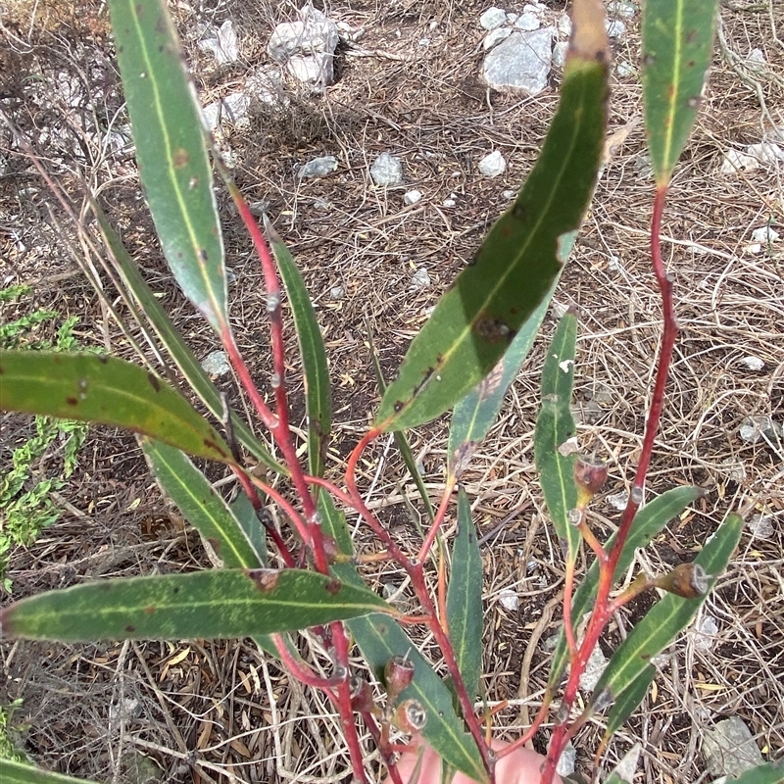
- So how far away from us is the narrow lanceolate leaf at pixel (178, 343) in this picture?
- Approximately 25.9 centimetres.
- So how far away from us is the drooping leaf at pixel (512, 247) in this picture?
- Approximately 21.1 centimetres.
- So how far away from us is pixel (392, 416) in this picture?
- Approximately 24.6 centimetres.
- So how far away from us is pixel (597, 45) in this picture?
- Approximately 19.1 centimetres.
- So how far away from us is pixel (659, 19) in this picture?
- Approximately 22.1 centimetres.
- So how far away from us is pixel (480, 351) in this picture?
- Approximately 22.9 centimetres.
